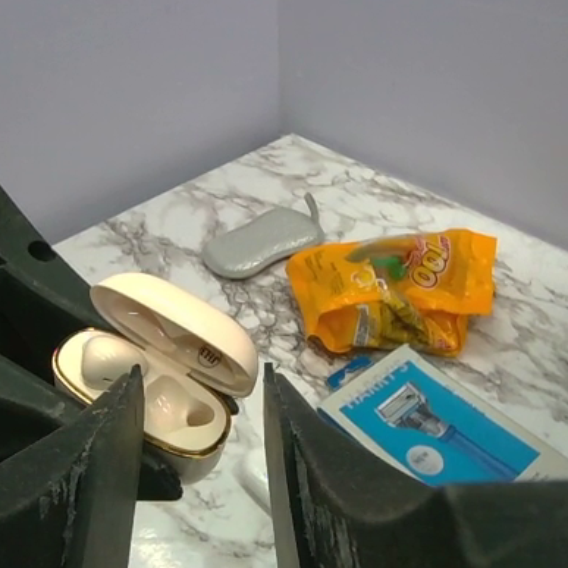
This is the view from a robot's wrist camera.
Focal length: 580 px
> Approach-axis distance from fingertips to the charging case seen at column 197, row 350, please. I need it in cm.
1.2 centimetres
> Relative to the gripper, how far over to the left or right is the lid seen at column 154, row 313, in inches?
left 0.5 inches
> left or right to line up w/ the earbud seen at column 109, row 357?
left
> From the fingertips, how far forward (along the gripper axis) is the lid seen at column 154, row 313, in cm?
1.7 centimetres
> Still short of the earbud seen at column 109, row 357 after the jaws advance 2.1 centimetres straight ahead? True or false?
false
